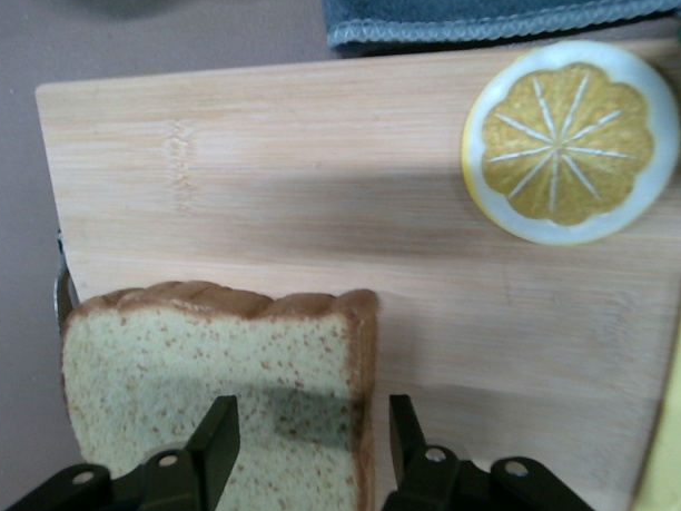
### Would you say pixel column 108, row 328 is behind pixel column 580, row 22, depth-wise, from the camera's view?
Yes.

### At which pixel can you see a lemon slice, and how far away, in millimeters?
column 569, row 141, 126 millimeters

